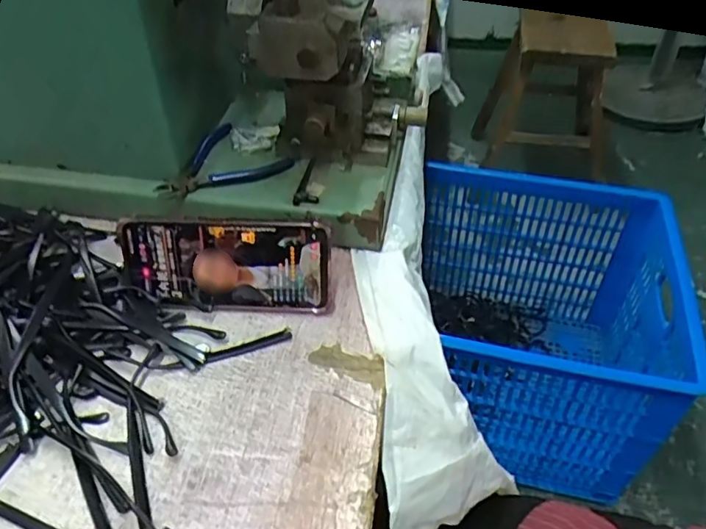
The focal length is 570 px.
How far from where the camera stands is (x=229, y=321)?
0.47 m

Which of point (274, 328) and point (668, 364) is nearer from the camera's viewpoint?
point (274, 328)

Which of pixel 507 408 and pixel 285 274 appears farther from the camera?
pixel 507 408

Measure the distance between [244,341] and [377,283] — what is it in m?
0.12

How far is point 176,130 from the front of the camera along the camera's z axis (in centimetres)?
50.8

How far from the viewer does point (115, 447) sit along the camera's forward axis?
384mm

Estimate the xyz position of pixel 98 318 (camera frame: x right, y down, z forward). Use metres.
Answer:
(-0.201, 0.043, 0.453)

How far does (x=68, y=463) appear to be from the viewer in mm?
380

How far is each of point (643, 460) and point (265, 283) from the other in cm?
82.5

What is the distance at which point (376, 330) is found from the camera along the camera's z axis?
457mm

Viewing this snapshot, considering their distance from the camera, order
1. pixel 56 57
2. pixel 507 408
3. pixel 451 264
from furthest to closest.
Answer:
1. pixel 451 264
2. pixel 507 408
3. pixel 56 57

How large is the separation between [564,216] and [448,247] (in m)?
0.29

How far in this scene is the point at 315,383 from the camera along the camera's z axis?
42.5cm

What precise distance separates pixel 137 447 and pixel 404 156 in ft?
1.30

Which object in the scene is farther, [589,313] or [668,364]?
[589,313]

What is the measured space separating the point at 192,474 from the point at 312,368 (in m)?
0.11

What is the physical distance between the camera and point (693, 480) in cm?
114.1

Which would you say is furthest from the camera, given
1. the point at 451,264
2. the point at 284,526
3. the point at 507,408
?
the point at 451,264

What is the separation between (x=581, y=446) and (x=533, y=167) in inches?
41.05

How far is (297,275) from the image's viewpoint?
45.6cm

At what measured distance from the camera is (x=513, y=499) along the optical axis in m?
0.53

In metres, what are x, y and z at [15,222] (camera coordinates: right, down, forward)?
(-0.312, -0.038, 0.531)

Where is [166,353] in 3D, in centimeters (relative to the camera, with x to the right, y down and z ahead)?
(-14.1, 6.8, 43.5)
